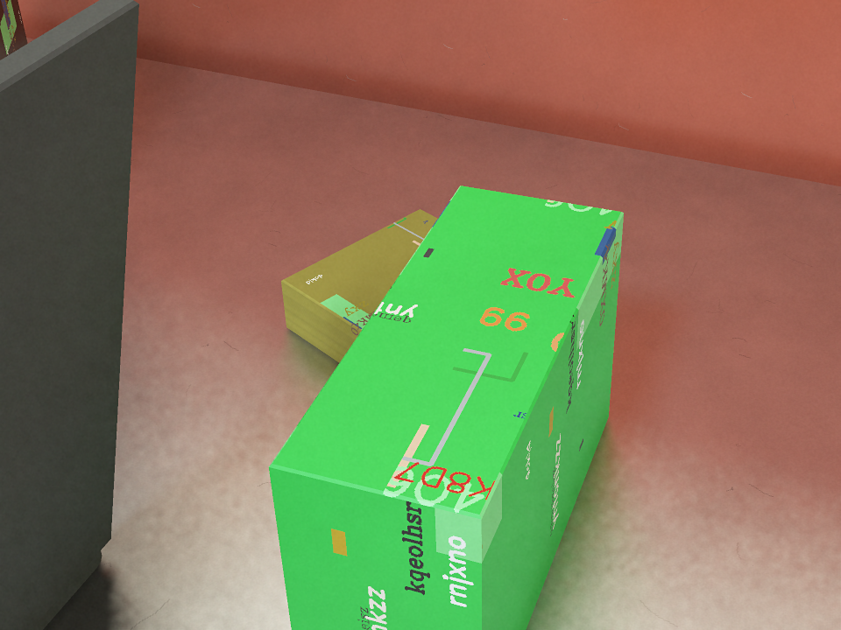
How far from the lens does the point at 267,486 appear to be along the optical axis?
19.46 inches

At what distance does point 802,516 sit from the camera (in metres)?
0.47

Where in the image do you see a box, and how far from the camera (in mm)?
(455,425), 368 mm

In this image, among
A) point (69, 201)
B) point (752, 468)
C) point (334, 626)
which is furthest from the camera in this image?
point (752, 468)

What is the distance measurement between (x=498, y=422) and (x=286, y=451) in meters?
0.06

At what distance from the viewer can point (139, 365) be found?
55.9 centimetres

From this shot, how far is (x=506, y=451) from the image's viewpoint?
1.177 feet

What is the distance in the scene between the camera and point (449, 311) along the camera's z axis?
414mm

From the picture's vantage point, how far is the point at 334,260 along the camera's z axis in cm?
57.2

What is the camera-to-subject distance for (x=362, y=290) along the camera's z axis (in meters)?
0.55

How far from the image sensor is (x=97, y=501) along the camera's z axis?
0.43 m

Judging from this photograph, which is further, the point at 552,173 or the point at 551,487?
the point at 552,173

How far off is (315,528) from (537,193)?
340mm

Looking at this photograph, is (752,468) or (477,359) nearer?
(477,359)

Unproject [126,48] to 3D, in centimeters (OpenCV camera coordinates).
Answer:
(-7.5, -6.8, 32.1)

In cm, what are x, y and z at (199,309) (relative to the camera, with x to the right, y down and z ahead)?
(-10.4, -0.3, 59.2)

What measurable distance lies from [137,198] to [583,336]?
12.96 inches

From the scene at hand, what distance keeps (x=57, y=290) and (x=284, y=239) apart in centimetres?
30.0
